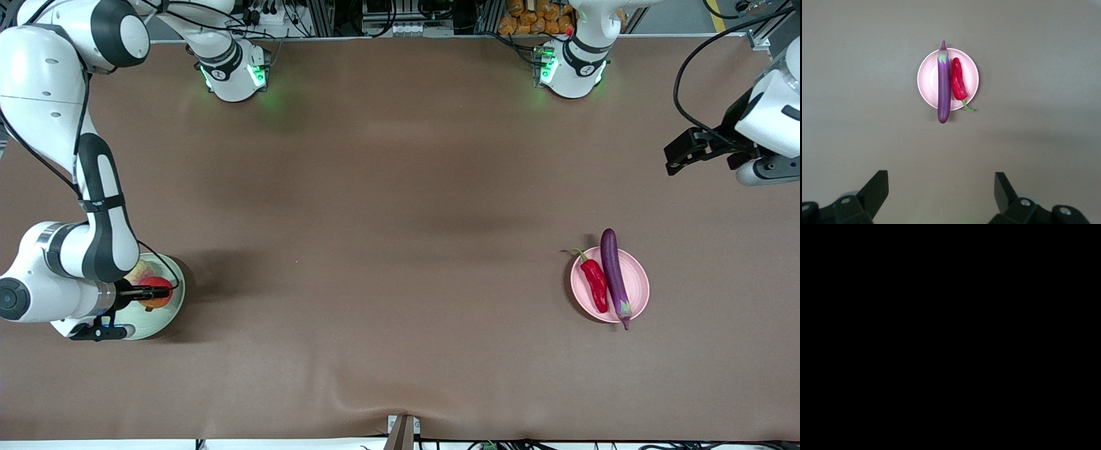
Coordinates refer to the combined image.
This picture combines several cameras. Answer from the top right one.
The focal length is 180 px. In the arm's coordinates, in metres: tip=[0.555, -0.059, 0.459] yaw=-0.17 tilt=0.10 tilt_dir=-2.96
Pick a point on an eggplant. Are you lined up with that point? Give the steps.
Eggplant: at (944, 86)
Going straight down, the gripper lands at: (962, 115)
Gap right in the picture ≈ -0.051 m
Gap up in the picture ≈ 0.099 m
Picture right, in the arm's axes = (cos(yaw), sin(yaw)) = (cos(-0.17), sin(-0.17)) = (0.986, -0.169)
Picture up, in the arm's axes = (-sin(yaw), cos(yaw)) = (0.169, 0.986)
Move = gap right * picture right + gap up * picture up = -0.051 * (0.986, -0.169) + 0.099 * (0.169, 0.986) = (-0.034, 0.106) m
Goal = tip + move = (0.555, -0.059) + (-0.034, 0.106) = (0.521, 0.047) m
Distance to move = sqrt((-0.034)^2 + 0.106^2) = 0.111 m
Lined up (within 0.02 m)? 0.111 >= 0.02, so no
